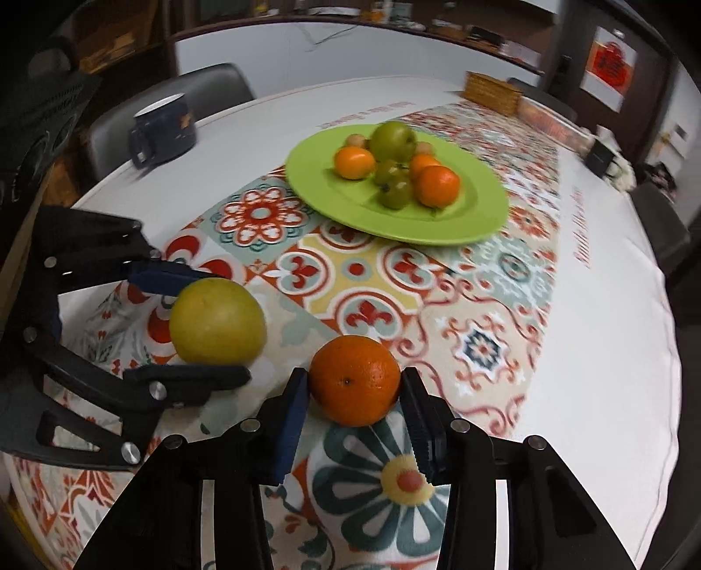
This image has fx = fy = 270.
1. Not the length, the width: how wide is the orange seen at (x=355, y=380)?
3.8 cm
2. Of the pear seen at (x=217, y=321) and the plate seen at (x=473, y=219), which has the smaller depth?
the pear
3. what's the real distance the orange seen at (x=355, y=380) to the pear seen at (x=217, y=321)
6.3 cm
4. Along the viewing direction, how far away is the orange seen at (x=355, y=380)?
10.1 cm
